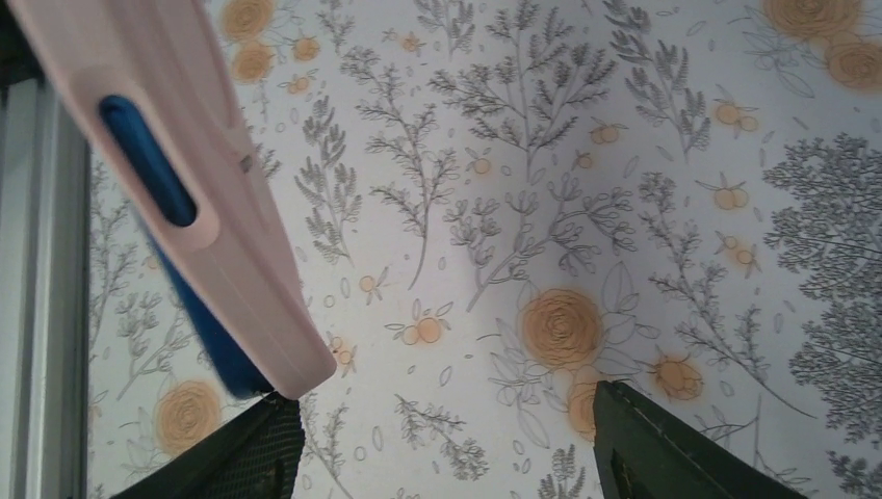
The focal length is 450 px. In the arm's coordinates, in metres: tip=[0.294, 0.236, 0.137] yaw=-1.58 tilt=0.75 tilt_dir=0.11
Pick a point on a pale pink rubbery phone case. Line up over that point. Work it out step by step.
Pale pink rubbery phone case: at (133, 49)
Going straight down, the gripper lands at: (484, 400)
Offset right in the image ≈ -0.037 m
Offset up in the image ≈ 0.050 m
Image right, in the arm's axes = (cos(yaw), sin(yaw)) = (cos(-1.58), sin(-1.58)) = (-0.009, -1.000)
Image up, in the arm's axes = (-sin(yaw), cos(yaw)) = (1.000, -0.009)
Move = offset right × image right + offset up × image up = -0.037 × (-0.009, -1.000) + 0.050 × (1.000, -0.009) = (0.050, 0.037) m
Goal = tip + move = (0.294, 0.236) + (0.050, 0.037) = (0.344, 0.273) m
Length of the move = √(0.050² + 0.037²) = 0.062 m
Lined up to begin with (within 0.02 m)? 0.062 ≥ 0.02, so no
